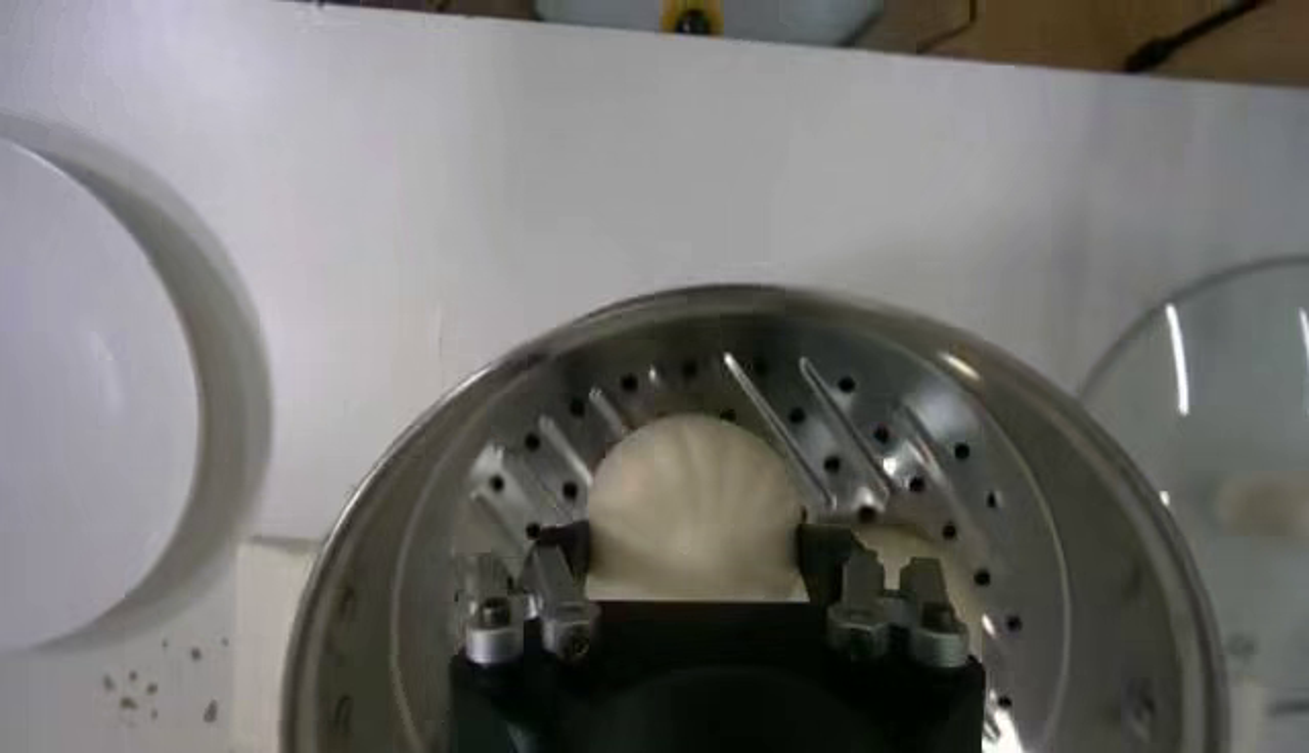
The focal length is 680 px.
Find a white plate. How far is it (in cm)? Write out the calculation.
Pixel: (97, 375)
Endpoints: (100, 205), (100, 614)
Span in pixels = 614 - 205 = 409 px
Real span ≈ 25.4 cm
Distance from the camera = focal length · real span / span in pixels = 680 · 25.4 / 409 = 42.2 cm
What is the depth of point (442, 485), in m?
0.274
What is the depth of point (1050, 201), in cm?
40.6
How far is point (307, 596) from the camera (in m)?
0.208
